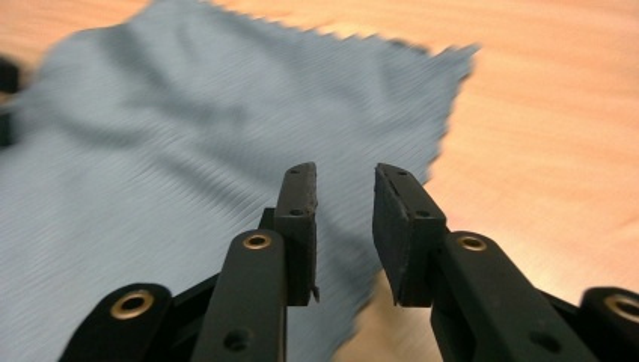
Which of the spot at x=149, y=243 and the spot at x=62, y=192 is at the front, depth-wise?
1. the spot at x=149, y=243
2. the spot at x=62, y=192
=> 1
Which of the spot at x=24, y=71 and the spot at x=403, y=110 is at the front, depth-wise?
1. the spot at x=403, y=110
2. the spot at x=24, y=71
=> 1
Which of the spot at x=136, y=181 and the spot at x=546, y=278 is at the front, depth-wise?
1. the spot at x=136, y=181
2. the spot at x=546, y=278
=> 2
